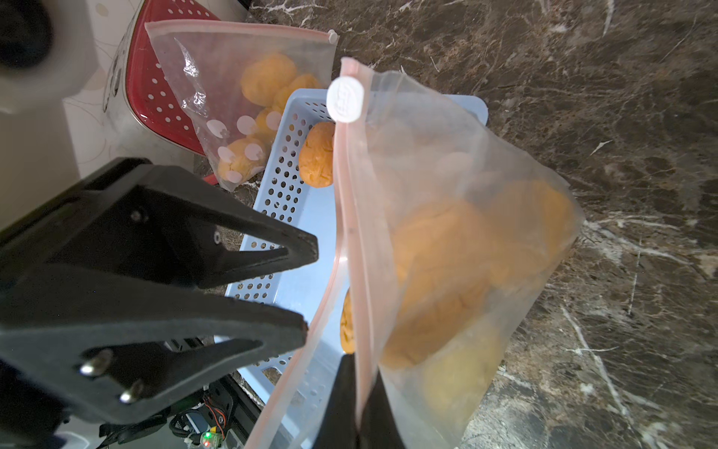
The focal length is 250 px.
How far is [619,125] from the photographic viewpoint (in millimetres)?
225

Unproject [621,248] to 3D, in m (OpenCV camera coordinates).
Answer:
(0.224, 0.020, 0.212)

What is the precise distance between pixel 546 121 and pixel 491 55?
10.1 cm

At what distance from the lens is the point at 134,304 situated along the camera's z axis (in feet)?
0.243

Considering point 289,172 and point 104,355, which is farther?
point 289,172

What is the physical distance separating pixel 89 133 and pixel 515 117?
2.392 ft

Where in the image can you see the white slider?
(344, 98)

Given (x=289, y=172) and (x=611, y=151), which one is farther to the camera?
(x=289, y=172)

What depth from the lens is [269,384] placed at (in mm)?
293

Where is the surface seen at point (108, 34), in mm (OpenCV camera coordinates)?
(-476, -334, 477)

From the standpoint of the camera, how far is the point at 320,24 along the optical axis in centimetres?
45.8

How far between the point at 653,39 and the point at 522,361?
29.4 cm

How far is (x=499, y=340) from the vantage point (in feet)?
0.765

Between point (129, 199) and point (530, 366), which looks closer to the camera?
point (129, 199)

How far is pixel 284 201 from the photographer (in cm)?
36.2

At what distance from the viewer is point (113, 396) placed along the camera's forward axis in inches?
3.42

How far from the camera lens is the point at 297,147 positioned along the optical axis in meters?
0.356

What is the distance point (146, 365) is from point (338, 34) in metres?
0.486
